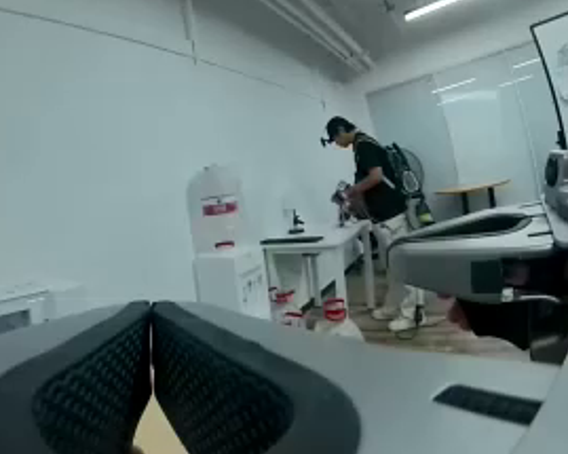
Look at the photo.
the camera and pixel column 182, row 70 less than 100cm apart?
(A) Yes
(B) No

(B) No

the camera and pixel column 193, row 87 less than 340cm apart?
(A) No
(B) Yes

(B) Yes

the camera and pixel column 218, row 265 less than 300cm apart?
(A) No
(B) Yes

(B) Yes

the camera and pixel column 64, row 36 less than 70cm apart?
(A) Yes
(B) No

(B) No

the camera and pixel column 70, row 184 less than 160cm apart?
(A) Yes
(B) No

(A) Yes

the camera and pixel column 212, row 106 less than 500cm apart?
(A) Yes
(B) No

(A) Yes

